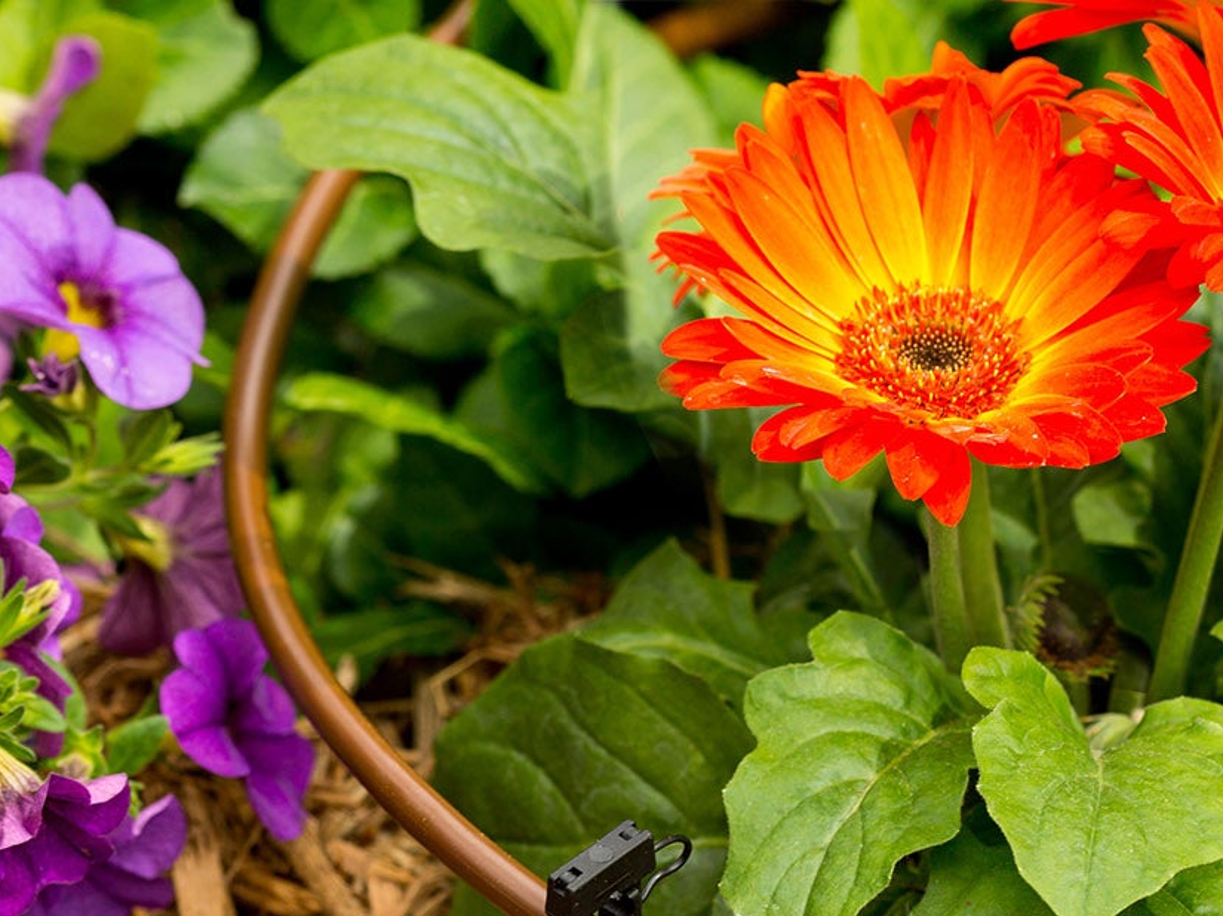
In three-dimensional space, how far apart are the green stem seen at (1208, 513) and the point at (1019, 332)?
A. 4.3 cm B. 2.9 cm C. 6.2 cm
A. 4.3 cm
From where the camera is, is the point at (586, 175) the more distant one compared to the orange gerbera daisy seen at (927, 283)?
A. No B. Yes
B. Yes
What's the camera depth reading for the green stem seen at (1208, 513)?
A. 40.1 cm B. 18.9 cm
A. 40.1 cm
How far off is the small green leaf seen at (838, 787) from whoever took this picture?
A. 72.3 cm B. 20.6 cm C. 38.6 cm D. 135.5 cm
C. 38.6 cm
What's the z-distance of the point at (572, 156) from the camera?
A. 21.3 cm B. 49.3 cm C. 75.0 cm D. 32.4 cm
B. 49.3 cm
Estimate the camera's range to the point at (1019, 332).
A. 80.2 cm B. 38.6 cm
B. 38.6 cm
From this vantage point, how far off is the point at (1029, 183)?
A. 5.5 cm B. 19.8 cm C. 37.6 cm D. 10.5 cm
C. 37.6 cm
